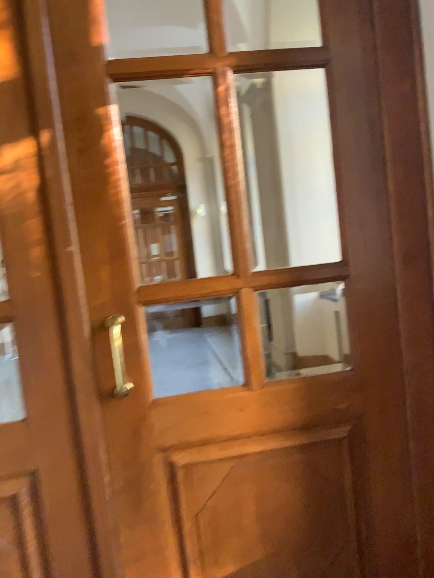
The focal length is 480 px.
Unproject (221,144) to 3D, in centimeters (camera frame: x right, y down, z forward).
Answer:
(2, -44, 152)

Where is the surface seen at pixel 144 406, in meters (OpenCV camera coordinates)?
(-0.23, 0.40, 1.55)

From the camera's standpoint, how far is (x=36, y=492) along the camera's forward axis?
1.50m

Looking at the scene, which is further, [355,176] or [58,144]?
[355,176]

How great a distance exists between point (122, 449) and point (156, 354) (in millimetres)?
319

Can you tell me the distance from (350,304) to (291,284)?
0.70ft

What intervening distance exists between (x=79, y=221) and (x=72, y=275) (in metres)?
0.17

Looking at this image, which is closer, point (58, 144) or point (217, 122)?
point (58, 144)

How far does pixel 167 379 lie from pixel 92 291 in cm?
38

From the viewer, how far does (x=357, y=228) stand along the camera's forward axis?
1606 mm

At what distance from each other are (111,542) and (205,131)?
183cm

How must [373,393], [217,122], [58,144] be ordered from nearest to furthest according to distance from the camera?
[58,144] → [217,122] → [373,393]

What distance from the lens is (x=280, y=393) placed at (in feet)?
5.26

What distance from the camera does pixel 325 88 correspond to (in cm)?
158

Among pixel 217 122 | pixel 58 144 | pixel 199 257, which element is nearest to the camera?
pixel 58 144

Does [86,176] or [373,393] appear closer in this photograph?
[86,176]

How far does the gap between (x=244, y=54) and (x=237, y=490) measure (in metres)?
1.43

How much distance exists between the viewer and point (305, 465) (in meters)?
1.65

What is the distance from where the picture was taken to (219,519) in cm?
162

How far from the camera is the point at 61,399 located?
1.49 meters

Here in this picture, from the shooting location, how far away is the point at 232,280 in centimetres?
157

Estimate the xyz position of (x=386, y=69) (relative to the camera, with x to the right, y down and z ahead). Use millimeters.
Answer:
(557, -696, 1569)

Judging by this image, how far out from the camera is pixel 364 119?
158 cm
